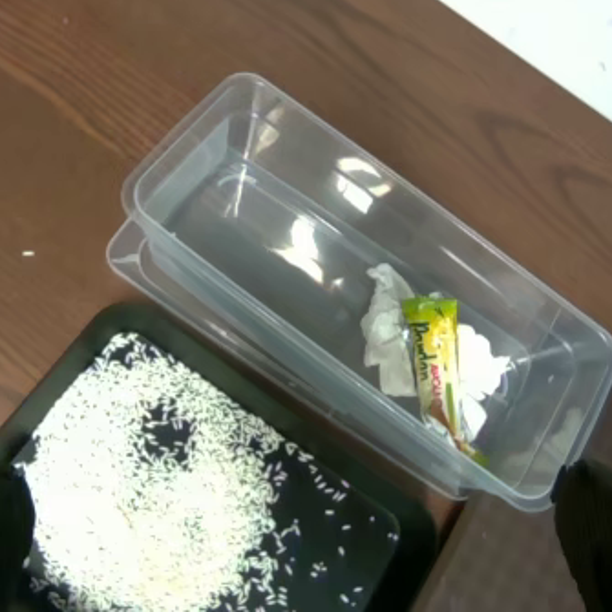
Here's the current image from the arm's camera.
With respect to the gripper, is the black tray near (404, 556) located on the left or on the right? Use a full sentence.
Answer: Horizontally, the black tray near (404, 556) is offset from the gripper to the right.
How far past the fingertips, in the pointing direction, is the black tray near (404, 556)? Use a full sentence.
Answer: Only counting the approach direction, the black tray near (404, 556) is forward of the fingertip plane by 8.5 in.
